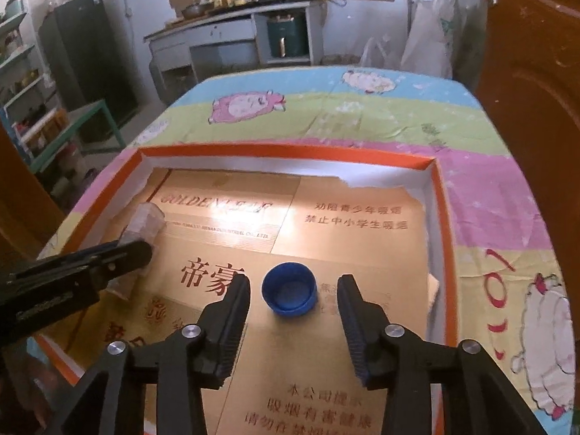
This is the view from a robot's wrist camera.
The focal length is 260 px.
Sweeping across the picture rightward, which of the blue bottle cap at pixel (288, 291) or the tube at pixel (144, 222) gets touched last?
the blue bottle cap

Cropping steadily from the left border, which object starts losing pixels first: the tube at pixel (144, 222) or the blue bottle cap at pixel (288, 291)?
the tube

In a top-to-bottom list of what's in the photo, would the blue bottle cap at pixel (288, 291) be placed ahead of the tube at pixel (144, 222)?
no

